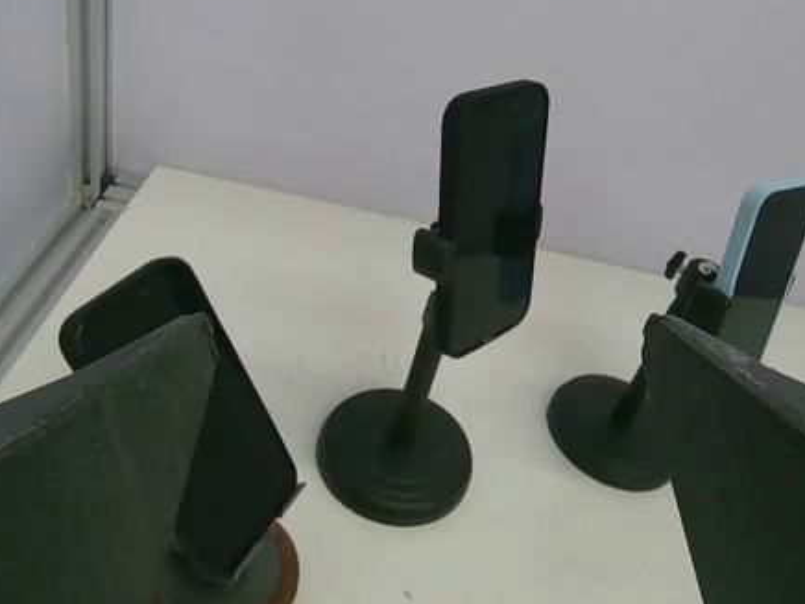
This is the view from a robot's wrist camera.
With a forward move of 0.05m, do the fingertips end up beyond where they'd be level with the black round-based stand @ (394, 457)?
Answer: no
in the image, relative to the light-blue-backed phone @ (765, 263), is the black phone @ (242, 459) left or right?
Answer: left
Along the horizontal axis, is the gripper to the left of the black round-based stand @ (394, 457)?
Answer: no
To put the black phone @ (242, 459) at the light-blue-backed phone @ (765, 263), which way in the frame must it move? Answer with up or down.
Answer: up
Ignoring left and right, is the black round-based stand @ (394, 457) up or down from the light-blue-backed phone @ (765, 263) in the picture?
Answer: down
